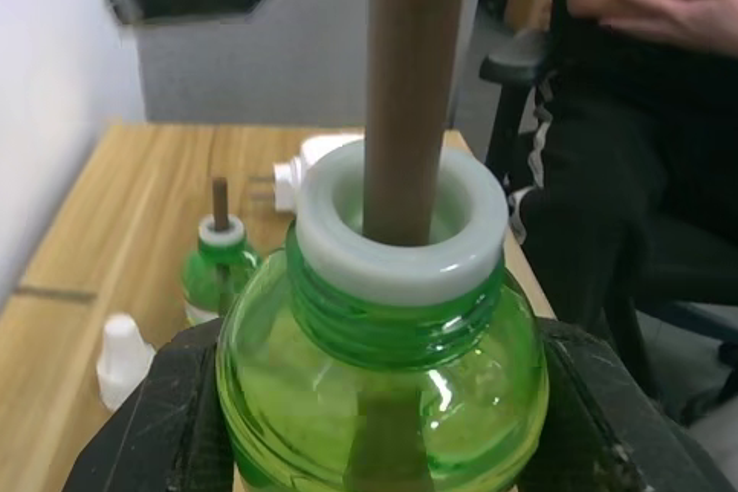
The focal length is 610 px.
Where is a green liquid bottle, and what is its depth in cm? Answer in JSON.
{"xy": [379, 401], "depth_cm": 6.7}
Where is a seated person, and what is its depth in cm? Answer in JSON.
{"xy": [686, 19], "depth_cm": 72.4}
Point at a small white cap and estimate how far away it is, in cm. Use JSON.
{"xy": [121, 353], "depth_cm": 24.1}
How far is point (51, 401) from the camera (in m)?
0.26
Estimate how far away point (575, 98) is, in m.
0.89
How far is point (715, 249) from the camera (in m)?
0.86
